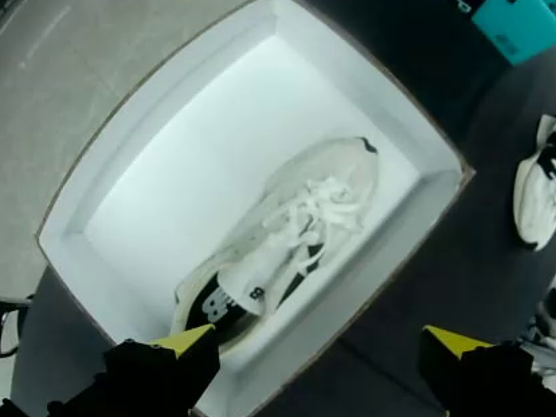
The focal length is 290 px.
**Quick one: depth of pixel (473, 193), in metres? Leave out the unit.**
0.343

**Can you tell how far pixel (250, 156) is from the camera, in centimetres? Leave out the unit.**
33.2

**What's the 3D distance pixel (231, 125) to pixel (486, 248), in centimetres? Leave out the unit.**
40.5

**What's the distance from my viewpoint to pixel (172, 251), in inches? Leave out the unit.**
12.8

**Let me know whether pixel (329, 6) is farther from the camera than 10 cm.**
yep

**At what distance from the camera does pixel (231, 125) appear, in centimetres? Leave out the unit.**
33.2

